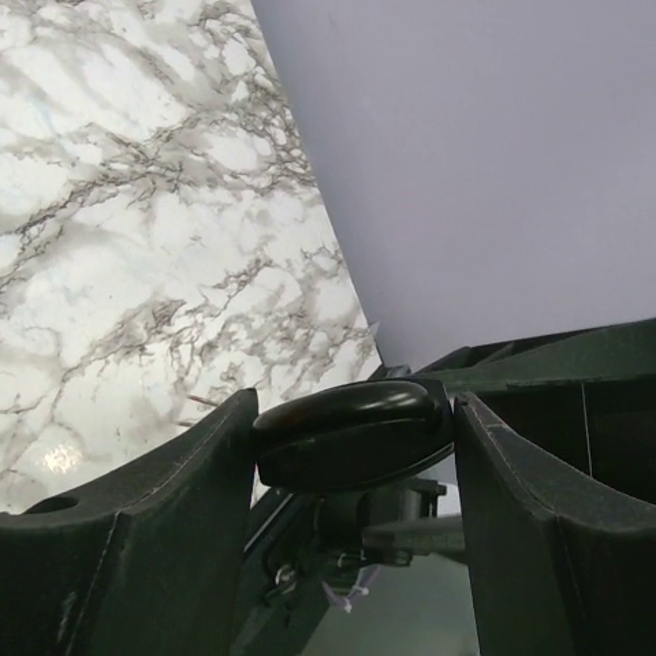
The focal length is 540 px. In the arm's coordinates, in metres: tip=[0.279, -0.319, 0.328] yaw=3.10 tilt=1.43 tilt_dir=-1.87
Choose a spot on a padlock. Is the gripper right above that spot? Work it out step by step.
Padlock: pixel (351, 435)
Spot straight below the gripper: (358, 401)
Error right in the picture ≈ -0.013 m
Error up in the picture ≈ -0.013 m
Picture right, in the arm's axes = (cos(yaw), sin(yaw)) = (cos(3.10), sin(3.10)) = (-0.999, 0.042)
Picture up, in the arm's axes = (-sin(yaw), cos(yaw)) = (-0.042, -0.999)
Move = error right × picture right + error up × picture up = -0.013 × (-0.999, 0.042) + (-0.013) × (-0.042, -0.999) = (0.014, 0.012) m
Target = tip + move = (0.279, -0.319) + (0.014, 0.012) = (0.293, -0.307) m
Distance to move = √(0.014² + 0.012²) = 0.018 m
Lined up (within 0.02 m)? 0.018 < 0.02, so yes
